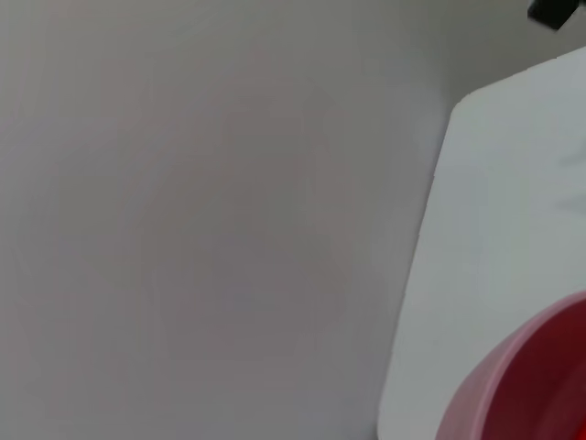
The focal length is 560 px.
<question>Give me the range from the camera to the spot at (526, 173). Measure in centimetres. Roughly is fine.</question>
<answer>approx. 51cm</answer>
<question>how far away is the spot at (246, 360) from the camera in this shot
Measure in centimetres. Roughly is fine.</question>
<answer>approx. 41cm</answer>
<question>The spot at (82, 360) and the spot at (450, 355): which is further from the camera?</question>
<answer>the spot at (450, 355)</answer>
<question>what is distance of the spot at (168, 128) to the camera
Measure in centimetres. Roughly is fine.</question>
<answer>approx. 40cm</answer>
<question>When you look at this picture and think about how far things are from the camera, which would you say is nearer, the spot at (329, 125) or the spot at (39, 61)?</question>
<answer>the spot at (39, 61)</answer>
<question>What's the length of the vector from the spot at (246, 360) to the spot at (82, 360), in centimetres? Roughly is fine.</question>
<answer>approx. 12cm</answer>
